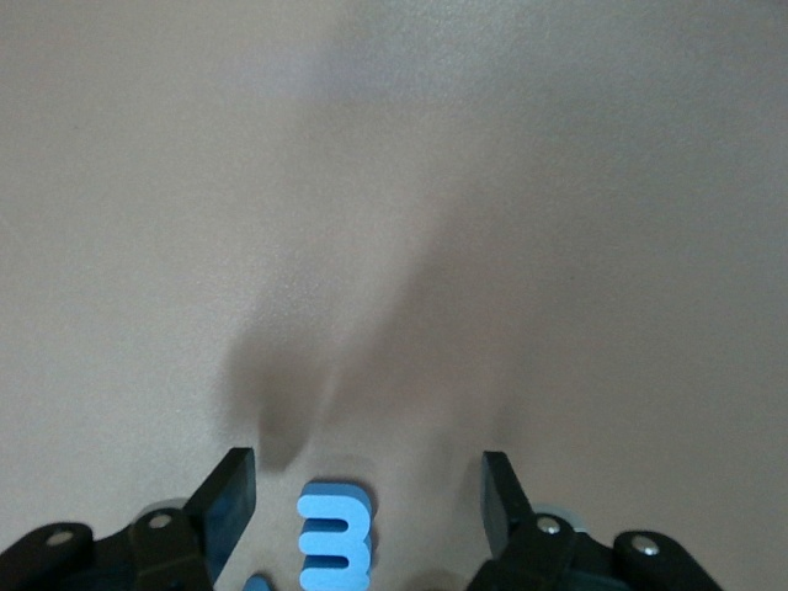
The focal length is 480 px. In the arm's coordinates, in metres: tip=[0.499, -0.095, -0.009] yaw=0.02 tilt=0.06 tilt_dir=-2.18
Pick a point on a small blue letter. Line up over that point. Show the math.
Small blue letter: pixel (335, 542)
Spot straight below the gripper: (367, 481)
Offset right in the image ≈ -0.010 m
Offset up in the image ≈ -0.018 m
Image right, in the arm's axes = (cos(yaw), sin(yaw)) = (cos(0.02), sin(0.02)) = (1.000, 0.020)
Image up, in the arm's axes = (-sin(yaw), cos(yaw)) = (-0.020, 1.000)
Move = offset right × image right + offset up × image up = -0.010 × (1.000, 0.020) + (-0.018) × (-0.020, 1.000) = (-0.010, -0.018) m
New position = tip + move = (0.499, -0.095) + (-0.010, -0.018) = (0.489, -0.113) m
Distance to move = √((-0.010)² + (-0.018)²) = 0.021 m
Lined up before the move (within 0.02 m)? 0.021 ≥ 0.02, so no
